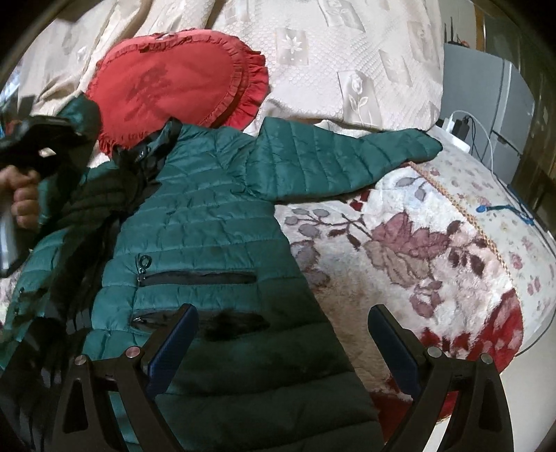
Roughly how far is the green jacket seen at x=209, y=223 from the floral blanket seen at x=417, y=243 in the actual scene in cm? Answer in a sentence.
The distance is about 27 cm.

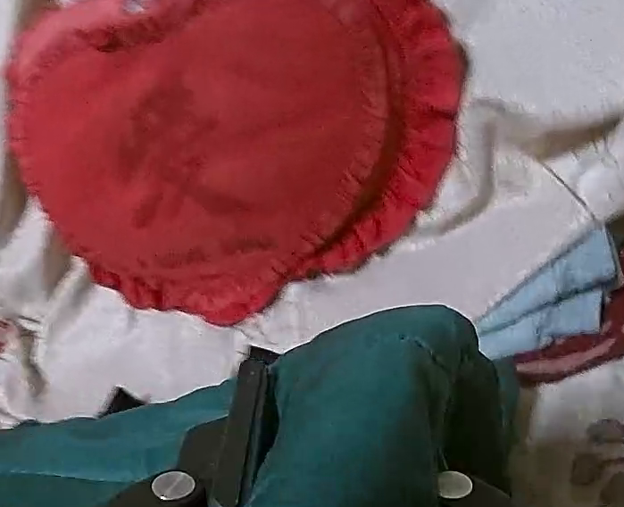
Roughly how far is the point at x=581, y=296 from the red frilled heart-shaped cushion seen at x=222, y=142 in the actual scene in cm? Answer in a sentence.
The distance is about 31 cm.

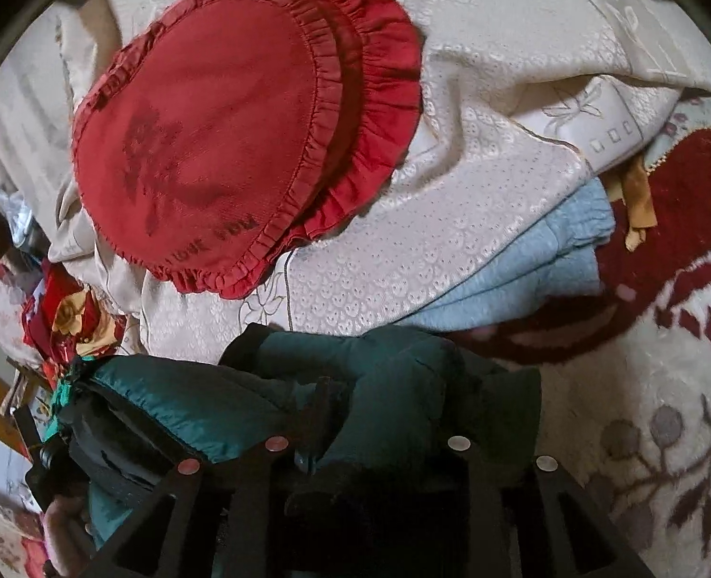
Roughly how far is the folded light blue cloth seen at x=525, y=280 from the point at x=209, y=181 in the actual scene in cm? Answer in a sentence.
The distance is about 26 cm.

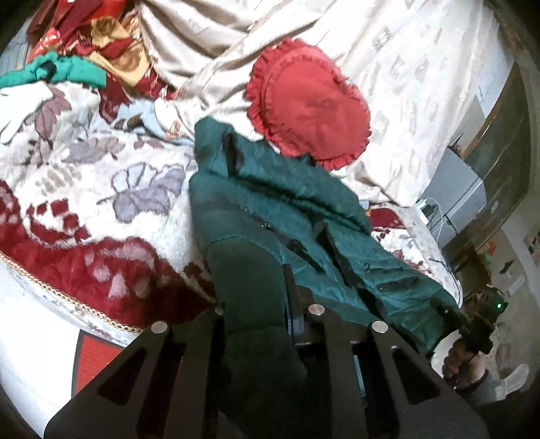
Roughly how far is the point at x=178, y=340 from the red heart cushion seen at x=307, y=105 in the actual scene in cm? Answer in a sentence.
The distance is about 58 cm.

